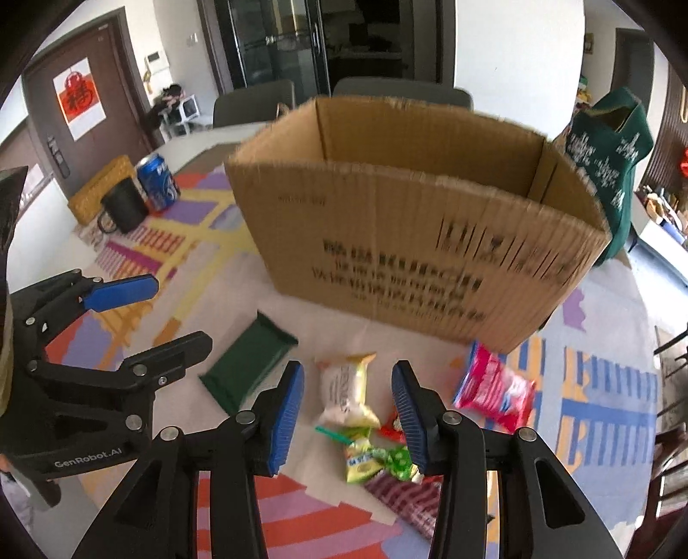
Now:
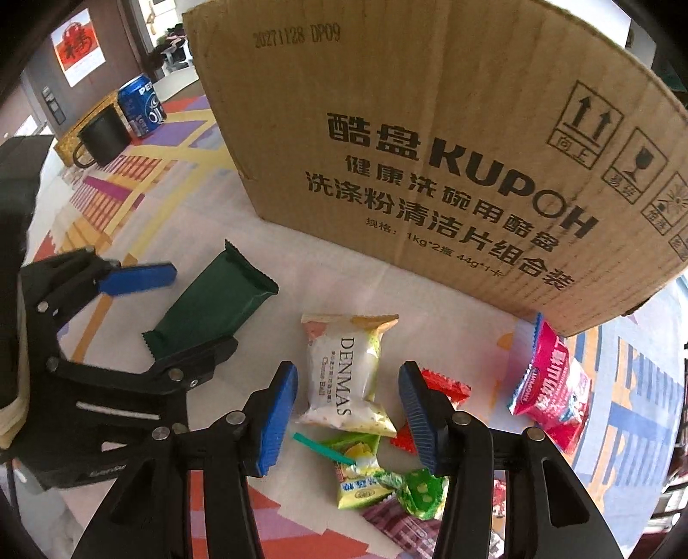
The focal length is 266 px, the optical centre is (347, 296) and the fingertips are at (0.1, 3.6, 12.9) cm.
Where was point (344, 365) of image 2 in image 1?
[343, 382]
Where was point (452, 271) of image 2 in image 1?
[410, 320]
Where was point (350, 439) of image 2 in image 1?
[352, 432]
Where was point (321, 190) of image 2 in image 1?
[322, 278]
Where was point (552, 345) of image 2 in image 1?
[487, 359]
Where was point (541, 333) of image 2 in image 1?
[477, 353]
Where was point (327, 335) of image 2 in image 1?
[331, 367]
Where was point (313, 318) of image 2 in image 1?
[322, 359]
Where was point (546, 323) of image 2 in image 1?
[481, 345]
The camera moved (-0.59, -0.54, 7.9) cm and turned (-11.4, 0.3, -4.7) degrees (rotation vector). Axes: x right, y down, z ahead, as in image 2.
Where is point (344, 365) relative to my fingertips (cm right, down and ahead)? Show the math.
Match in image 1: (343, 382)
Lens distortion: too large to triangulate
Depth by eye ~ 10.9 cm
Right of the camera = (x - centre x) * depth / focal length = (344 - 347) * 10.9 / 266 = -0.1 cm
Down from the camera = (y - centre y) * depth / focal length = (365 - 296) * 10.9 / 266 = 2.8 cm
Offset = (right, down, depth) - fingertips = (-0.1, 2.8, 10.9) - (0.1, 3.6, 12.9) = (-0.2, -0.8, -2.0) cm
Would the fingertips close on that exact spot? maybe
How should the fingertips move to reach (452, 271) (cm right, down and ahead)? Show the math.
Match in image 1: (410, 320)
Lens distortion: too large to triangulate
Depth by eye ~ 13.0 cm
Right of the camera ~ 5.4 cm
Down from the camera ~ -1.3 cm
Offset = (right, down, depth) - fingertips = (5.4, -1.3, 13.0) - (0.1, 3.6, 12.9) = (5.3, -4.9, 0.1) cm
Would the fingertips close on that exact spot? no
